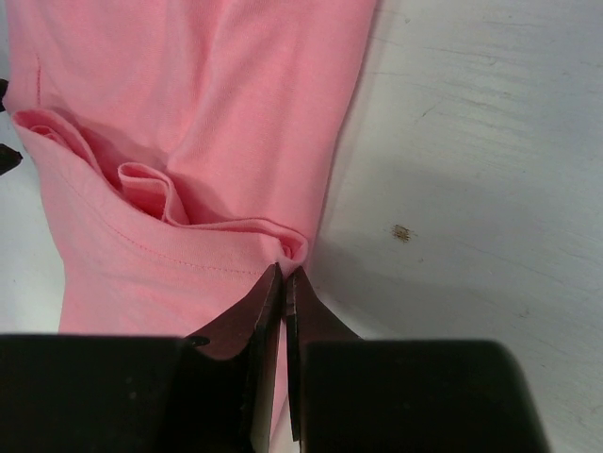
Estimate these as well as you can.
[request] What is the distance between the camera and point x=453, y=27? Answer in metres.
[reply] 0.100m
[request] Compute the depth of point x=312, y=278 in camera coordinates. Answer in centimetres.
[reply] 15.4cm
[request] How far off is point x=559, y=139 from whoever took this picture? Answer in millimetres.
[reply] 94mm
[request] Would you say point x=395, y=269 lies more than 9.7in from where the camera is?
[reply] no
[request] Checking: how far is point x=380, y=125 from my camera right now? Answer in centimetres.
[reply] 11.9cm
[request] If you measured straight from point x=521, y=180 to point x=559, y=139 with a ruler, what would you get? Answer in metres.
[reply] 0.013m
